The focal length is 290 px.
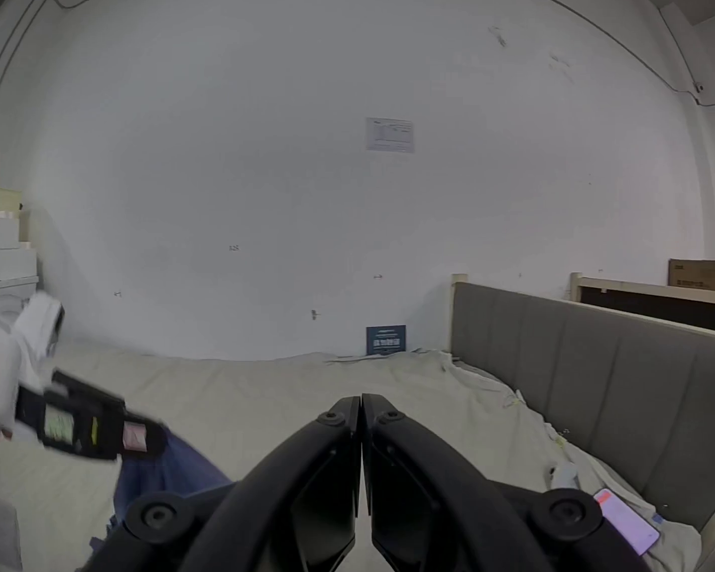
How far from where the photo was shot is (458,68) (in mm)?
1155

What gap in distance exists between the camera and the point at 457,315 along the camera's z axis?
1111mm

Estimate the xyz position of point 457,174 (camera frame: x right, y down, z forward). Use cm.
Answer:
(46.5, -52.2, 121.4)

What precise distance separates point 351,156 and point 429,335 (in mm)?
870

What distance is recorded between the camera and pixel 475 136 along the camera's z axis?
1.206m

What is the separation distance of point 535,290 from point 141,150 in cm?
212.7

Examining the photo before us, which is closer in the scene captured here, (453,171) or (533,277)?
(453,171)

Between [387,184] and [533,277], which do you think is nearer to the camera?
[387,184]

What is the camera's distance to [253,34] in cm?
100.6

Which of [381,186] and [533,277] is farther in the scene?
[533,277]

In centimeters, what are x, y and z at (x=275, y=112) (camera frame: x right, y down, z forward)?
(-37.2, -76.8, 108.4)

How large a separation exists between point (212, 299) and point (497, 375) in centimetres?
113.1

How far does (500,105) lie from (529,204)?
1.859 feet

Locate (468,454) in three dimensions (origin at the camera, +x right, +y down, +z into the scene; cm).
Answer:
(22.4, 34.8, 49.4)

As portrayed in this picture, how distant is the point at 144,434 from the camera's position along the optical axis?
15.0 cm

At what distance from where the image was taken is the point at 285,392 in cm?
82.3

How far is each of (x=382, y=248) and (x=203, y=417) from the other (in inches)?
36.25

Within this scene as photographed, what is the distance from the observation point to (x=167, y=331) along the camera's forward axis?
1.117 meters

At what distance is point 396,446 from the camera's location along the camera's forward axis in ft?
0.237

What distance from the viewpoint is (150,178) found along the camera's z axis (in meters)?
1.040

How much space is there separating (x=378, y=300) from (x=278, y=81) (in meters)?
1.119
